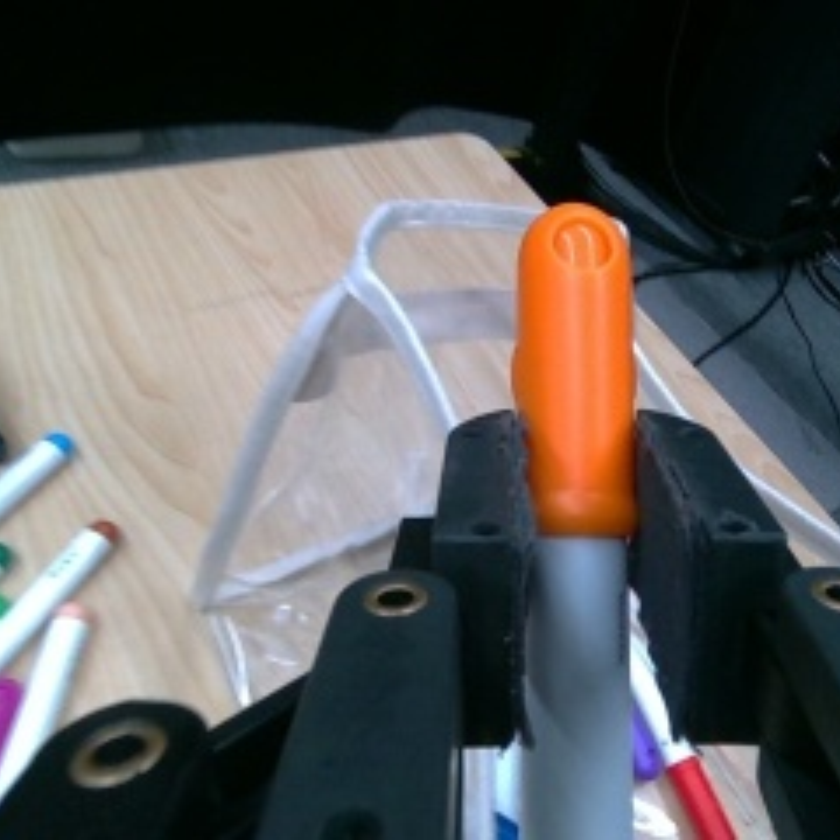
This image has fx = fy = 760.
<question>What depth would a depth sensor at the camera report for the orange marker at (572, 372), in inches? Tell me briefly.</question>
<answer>It's about 5 inches away.</answer>
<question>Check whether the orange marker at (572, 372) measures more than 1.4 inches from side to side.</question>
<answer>no</answer>
